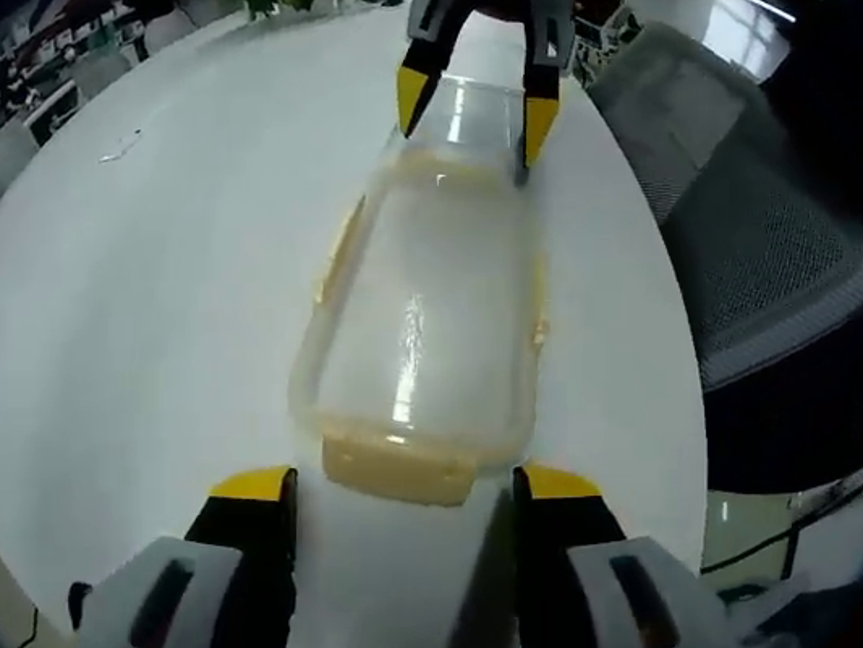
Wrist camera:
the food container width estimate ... 4.7 in
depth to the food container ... 6.0 in
